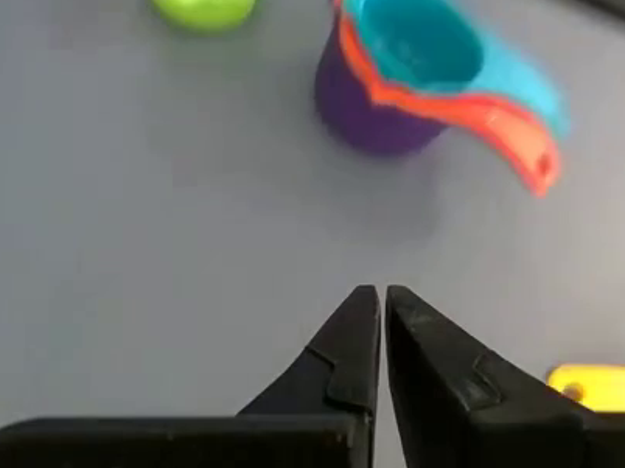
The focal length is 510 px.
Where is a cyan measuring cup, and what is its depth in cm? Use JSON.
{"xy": [394, 81], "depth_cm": 23.4}
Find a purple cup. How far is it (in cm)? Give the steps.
Pixel: (386, 131)
Edges: (320, 60), (413, 152)
Span in pixels = √((413 − 320)² + (152 − 60)²) = 131 px
Actual span ≈ 7.1 cm
Distance from the camera = focal length × actual span / span in pixels = 510 × 7.1 / 131 = 27.6 cm
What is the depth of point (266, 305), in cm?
23.3
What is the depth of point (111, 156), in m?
0.234
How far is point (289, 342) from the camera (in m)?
0.230
